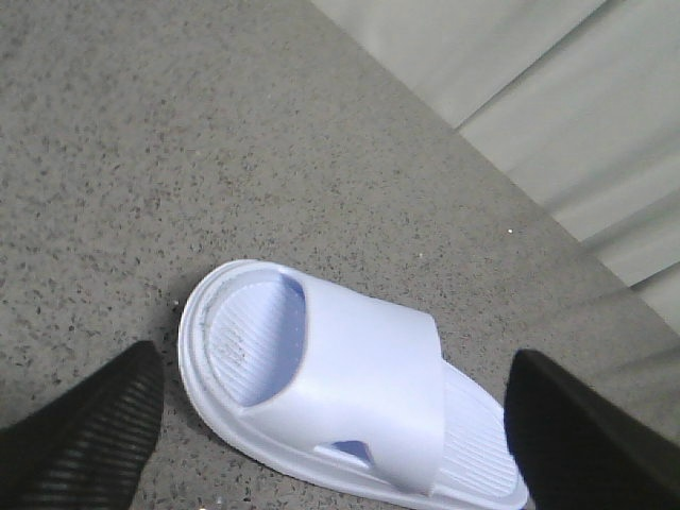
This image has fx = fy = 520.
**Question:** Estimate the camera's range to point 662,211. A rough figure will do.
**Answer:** 68 cm.

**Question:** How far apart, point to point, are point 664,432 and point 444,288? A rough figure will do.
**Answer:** 37 cm.

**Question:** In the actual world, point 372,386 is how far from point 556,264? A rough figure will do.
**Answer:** 45 cm.

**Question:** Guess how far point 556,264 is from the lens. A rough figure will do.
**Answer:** 61 cm.

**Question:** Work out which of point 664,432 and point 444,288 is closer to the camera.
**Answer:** Point 444,288.

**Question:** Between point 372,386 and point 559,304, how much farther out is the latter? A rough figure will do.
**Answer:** 32 cm.

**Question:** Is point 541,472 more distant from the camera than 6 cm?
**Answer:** Yes.

